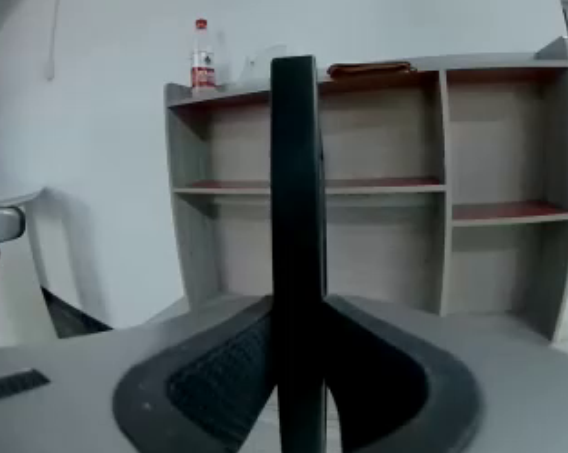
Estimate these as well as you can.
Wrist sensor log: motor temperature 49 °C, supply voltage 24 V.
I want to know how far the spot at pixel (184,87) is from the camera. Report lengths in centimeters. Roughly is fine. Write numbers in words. Sixty-five centimetres
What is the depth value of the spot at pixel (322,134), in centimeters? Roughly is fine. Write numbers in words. Sixty-two centimetres
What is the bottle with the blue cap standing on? The top of the shelving unit, but its cap is red.
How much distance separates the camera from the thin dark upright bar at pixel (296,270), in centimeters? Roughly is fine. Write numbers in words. Ten centimetres
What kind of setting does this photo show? It shows a grey desk with a shelving unit on it, next to a plain pale wall.
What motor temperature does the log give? The log gives a motor temperature of 49 °C.
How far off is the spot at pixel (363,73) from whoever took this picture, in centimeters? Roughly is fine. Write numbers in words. Forty-two centimetres
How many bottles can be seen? There is one bottle.
